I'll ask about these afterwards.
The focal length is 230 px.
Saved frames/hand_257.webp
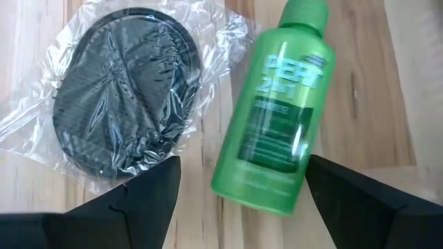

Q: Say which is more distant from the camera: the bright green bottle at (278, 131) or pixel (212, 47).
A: Pixel (212, 47)
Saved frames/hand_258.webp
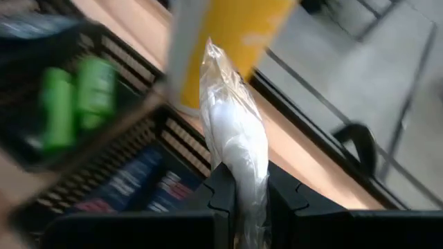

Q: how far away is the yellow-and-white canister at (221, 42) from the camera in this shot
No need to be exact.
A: 199 millimetres
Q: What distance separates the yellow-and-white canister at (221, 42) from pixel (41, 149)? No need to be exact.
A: 193 millimetres
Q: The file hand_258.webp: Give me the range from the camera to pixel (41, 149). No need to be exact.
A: 205 millimetres
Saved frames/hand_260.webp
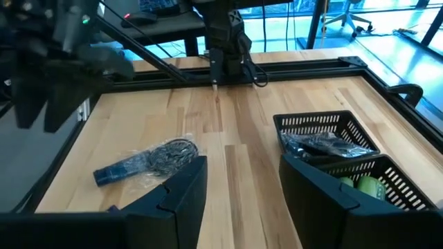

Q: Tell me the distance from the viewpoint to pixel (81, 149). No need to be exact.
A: 455 millimetres
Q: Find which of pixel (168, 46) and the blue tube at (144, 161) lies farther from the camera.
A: Pixel (168, 46)
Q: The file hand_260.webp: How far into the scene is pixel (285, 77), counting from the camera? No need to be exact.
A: 619 millimetres
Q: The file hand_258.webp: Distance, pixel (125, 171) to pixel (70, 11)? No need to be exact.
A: 211 millimetres
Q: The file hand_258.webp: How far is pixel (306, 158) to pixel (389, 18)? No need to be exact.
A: 3785 millimetres
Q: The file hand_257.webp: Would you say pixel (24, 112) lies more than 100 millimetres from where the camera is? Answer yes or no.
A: Yes
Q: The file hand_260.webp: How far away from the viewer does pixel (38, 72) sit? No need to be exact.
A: 254 millimetres
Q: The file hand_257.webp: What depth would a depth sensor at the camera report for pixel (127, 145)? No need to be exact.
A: 116 millimetres
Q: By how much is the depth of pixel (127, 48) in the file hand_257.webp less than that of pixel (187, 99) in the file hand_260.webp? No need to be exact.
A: 446 millimetres
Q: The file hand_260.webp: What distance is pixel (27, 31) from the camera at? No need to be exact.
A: 224 millimetres
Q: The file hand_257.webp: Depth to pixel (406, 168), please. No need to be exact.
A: 110 millimetres
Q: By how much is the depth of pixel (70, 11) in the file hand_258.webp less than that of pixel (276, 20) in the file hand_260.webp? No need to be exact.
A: 3149 millimetres
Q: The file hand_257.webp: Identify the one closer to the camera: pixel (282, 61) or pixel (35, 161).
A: Pixel (282, 61)
